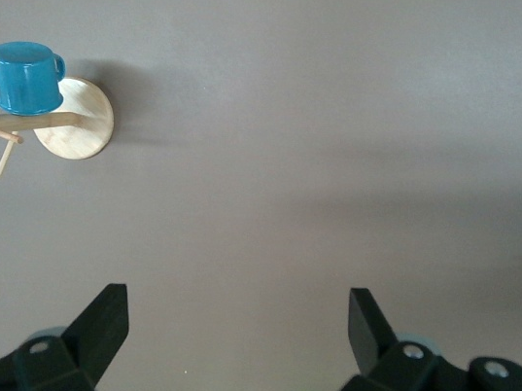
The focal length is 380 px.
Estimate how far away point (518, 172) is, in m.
0.601
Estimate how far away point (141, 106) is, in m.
0.596
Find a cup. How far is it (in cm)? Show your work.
Pixel: (29, 70)
Opposite edges: (30, 42), (30, 115)
Apparent size = 115 - 42 = 73 px
Actual size ~ 9.1 cm
Depth = focal length * actual size / apparent size = 380 * 9.1 / 73 = 47.4 cm
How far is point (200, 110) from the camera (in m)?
0.595
